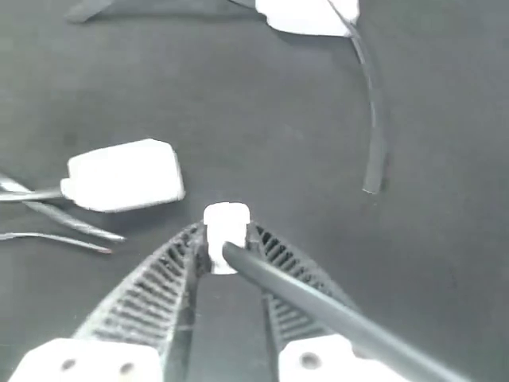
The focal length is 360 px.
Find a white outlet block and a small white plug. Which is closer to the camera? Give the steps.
White outlet block: at (123, 177), depth ≈ 18.8 cm
Small white plug: at (227, 225), depth ≈ 12.7 cm
Comparison: 12.7 < 18.8
Closer: small white plug
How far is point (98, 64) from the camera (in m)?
0.226
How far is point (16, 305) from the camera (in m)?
0.193
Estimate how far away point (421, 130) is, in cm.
21.9
